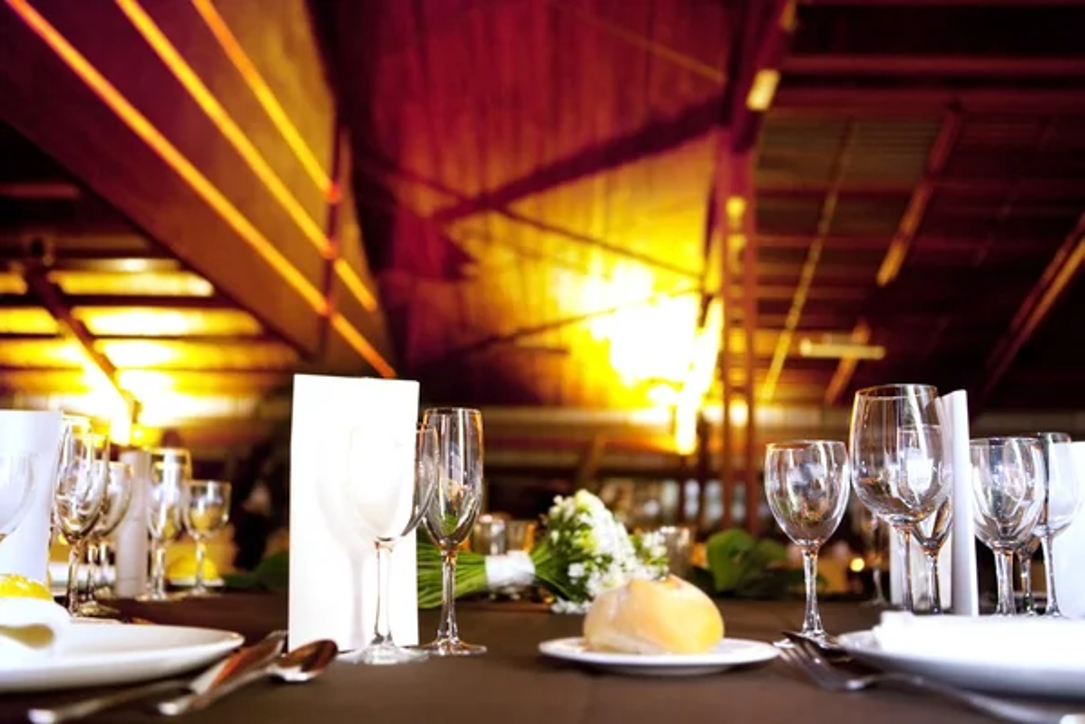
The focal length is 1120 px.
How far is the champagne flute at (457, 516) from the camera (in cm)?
106.9
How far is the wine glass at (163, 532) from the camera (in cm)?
182.3
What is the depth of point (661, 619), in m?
0.863
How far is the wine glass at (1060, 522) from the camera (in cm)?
121.2
